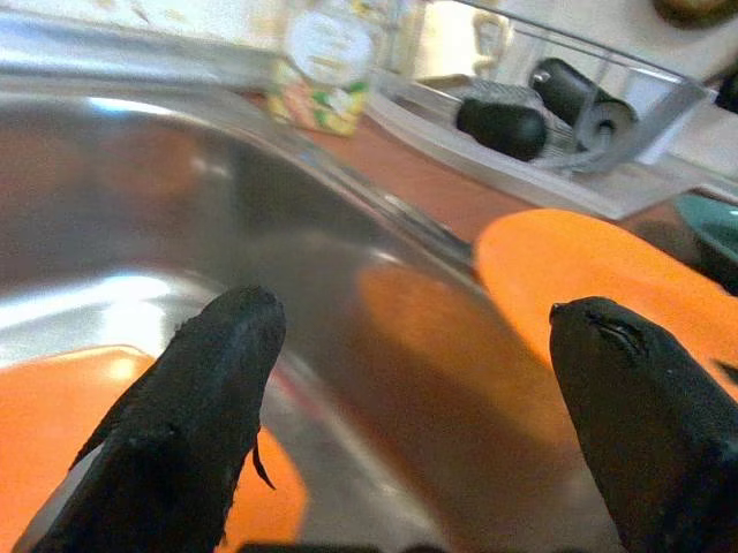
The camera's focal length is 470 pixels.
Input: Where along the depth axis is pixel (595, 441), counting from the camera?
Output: 0.082m
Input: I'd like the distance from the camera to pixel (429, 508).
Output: 0.271m
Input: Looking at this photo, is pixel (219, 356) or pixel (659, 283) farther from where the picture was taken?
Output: pixel (659, 283)
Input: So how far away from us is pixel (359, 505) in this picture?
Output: 0.280m
